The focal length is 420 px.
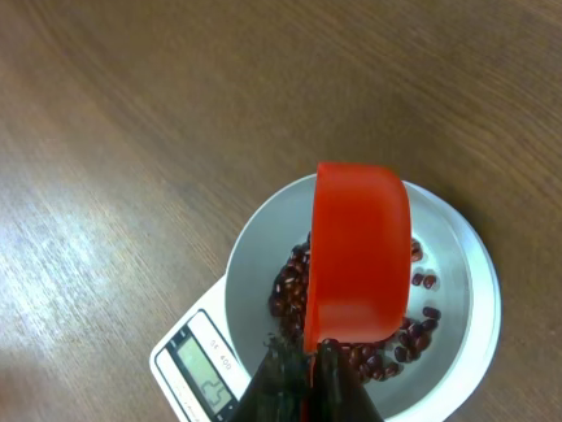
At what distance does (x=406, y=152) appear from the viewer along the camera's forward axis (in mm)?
290

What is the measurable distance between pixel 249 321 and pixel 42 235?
266mm

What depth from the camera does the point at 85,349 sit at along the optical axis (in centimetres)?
34.6

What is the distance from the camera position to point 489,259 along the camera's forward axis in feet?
0.770

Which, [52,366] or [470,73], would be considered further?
[52,366]

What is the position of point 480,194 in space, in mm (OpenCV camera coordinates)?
(130, -11, 264)

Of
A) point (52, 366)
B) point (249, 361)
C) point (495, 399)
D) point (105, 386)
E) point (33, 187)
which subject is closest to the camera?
point (249, 361)

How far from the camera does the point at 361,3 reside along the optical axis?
13.27 inches

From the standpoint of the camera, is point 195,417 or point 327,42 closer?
point 195,417

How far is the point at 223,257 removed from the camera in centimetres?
32.2

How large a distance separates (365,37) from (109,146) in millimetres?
245

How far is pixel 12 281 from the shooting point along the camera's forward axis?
395 mm

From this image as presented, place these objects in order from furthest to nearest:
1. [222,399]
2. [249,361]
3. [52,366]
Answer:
[52,366]
[222,399]
[249,361]

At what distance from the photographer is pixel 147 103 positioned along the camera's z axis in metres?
0.393

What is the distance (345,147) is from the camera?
30.9cm

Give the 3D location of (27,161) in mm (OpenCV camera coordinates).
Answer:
(-247, -49, 430)

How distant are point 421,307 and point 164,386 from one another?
0.185 metres

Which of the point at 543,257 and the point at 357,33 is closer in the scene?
the point at 543,257

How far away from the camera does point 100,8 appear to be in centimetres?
45.4

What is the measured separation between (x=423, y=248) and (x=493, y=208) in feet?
0.231

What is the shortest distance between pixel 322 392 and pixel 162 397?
0.916 feet

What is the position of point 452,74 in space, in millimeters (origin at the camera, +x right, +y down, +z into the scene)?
(124, -98, 293)

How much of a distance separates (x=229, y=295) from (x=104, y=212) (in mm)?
205
